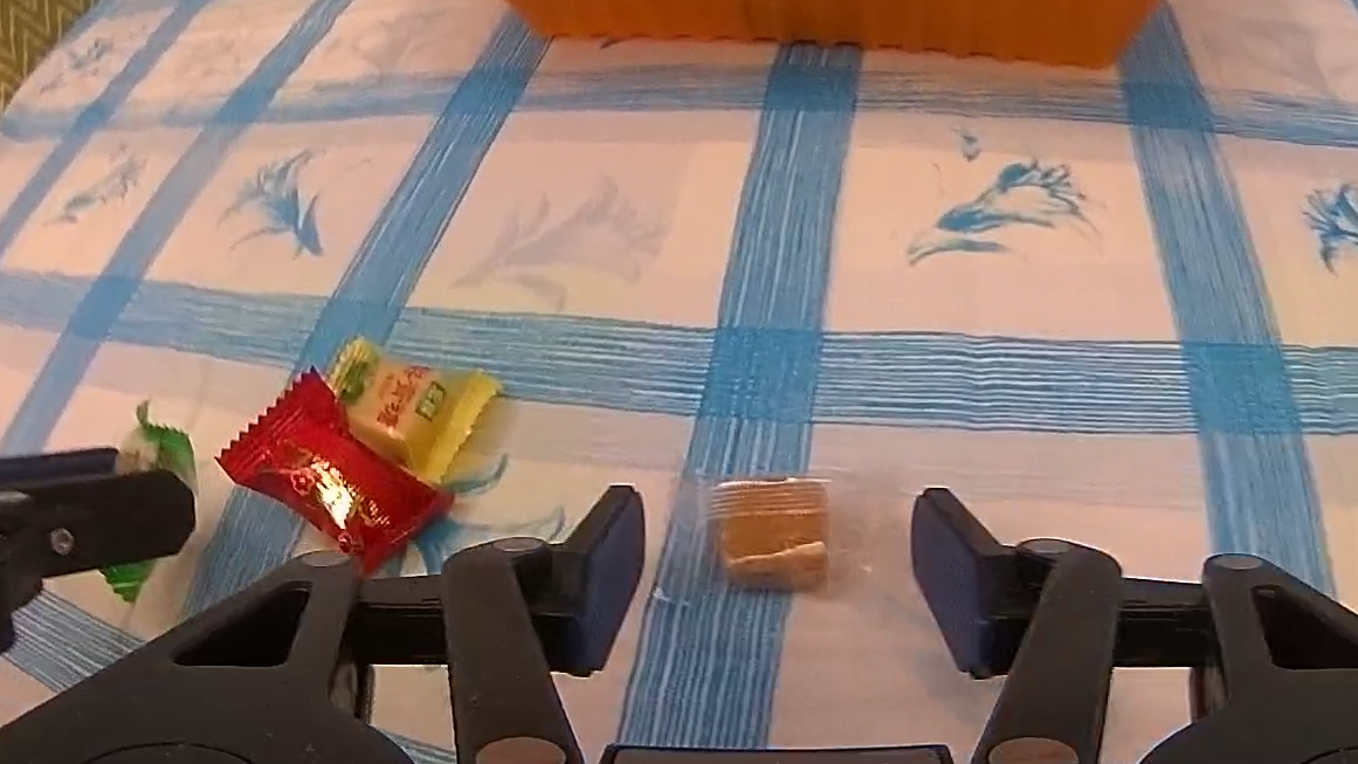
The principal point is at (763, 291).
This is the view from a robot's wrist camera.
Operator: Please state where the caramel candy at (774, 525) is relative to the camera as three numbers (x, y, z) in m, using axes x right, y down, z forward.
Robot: [0.000, 0.045, 0.170]
